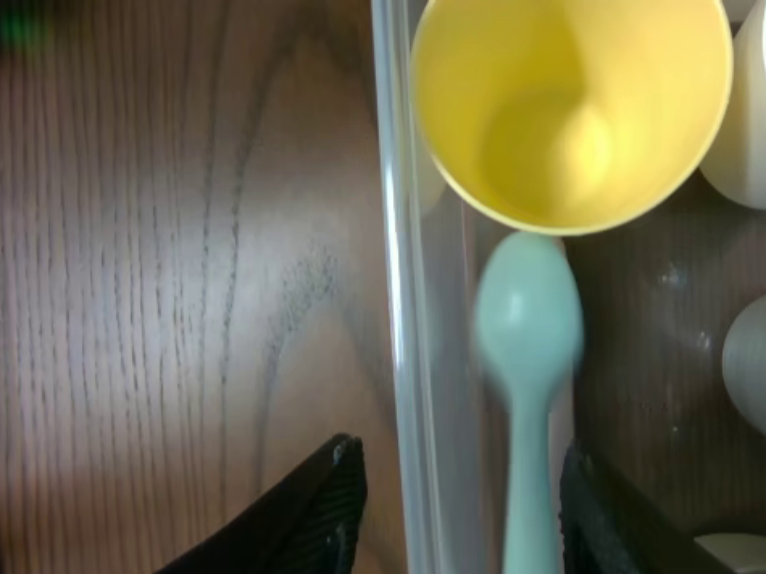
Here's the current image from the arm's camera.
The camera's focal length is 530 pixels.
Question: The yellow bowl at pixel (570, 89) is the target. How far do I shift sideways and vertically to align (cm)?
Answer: 4.2 to the right and 5.8 up

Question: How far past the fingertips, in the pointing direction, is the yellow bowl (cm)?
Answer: 13.8

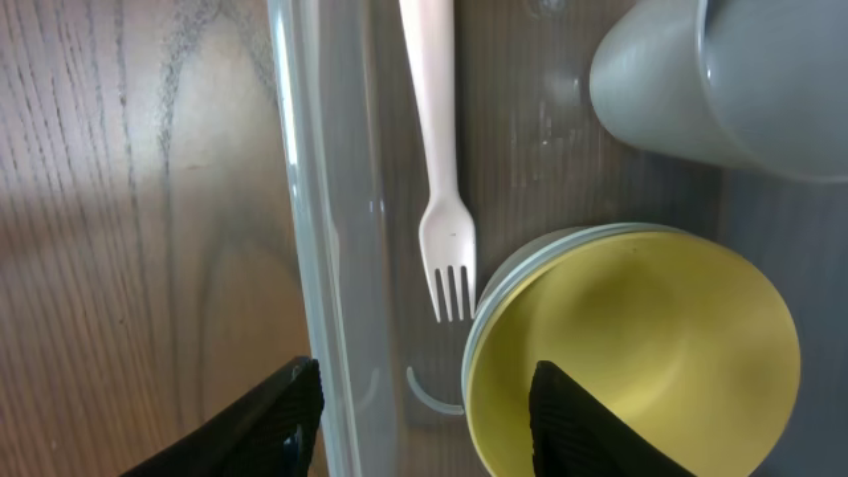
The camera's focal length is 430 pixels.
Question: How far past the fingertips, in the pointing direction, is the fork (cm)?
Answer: 10.7

